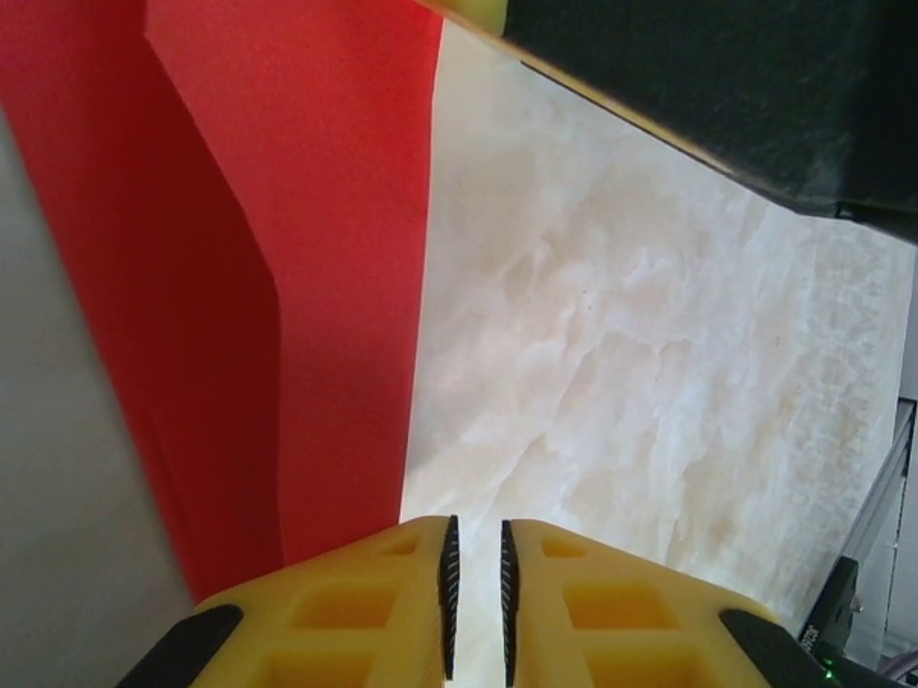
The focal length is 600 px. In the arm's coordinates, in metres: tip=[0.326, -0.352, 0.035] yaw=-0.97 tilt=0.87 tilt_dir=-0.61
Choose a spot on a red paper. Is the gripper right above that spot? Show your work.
Red paper: pixel (218, 334)
Going straight down, the gripper lands at: (405, 508)
Error right in the picture ≈ -0.031 m
Error up in the picture ≈ 0.036 m
Picture right, in the arm's axes = (cos(yaw), sin(yaw)) = (cos(-0.97), sin(-0.97)) = (0.565, -0.825)
Picture up, in the arm's axes = (-sin(yaw), cos(yaw)) = (0.825, 0.565)
Move = error right × picture right + error up × picture up = -0.031 × (0.565, -0.825) + 0.036 × (0.825, 0.565) = (0.012, 0.046) m
Target = tip + move = (0.326, -0.352) + (0.012, 0.046) = (0.338, -0.306) m
Distance to move = √(0.012² + 0.046²) = 0.048 m
Lined up (within 0.02 m)? 0.048 ≥ 0.02, so no
